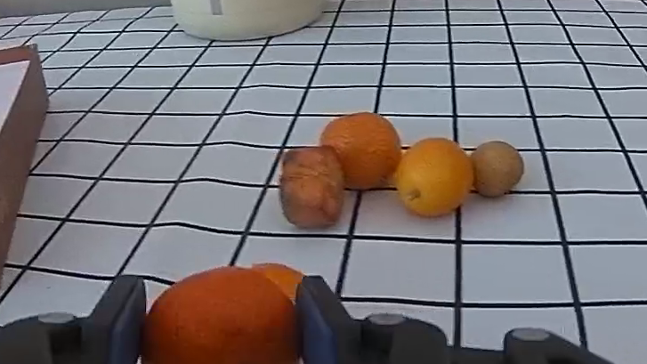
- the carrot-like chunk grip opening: 2.9 cm.
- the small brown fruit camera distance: 28.3 cm.
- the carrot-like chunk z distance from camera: 27.9 cm.
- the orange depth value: 11.6 cm.
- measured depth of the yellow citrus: 27.5 cm.
